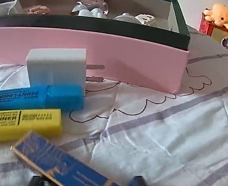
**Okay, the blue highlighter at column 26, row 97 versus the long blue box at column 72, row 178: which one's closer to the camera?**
The long blue box sits closer.

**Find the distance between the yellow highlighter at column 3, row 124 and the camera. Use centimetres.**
Around 12.7 cm.

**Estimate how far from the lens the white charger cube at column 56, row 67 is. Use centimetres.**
I'd say 16.1 cm.

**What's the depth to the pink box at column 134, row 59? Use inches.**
7.0 in from the camera.

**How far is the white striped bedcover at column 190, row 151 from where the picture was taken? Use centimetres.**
13.6 cm, roughly.

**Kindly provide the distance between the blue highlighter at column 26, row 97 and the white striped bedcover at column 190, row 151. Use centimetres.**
I'd say 12.9 cm.

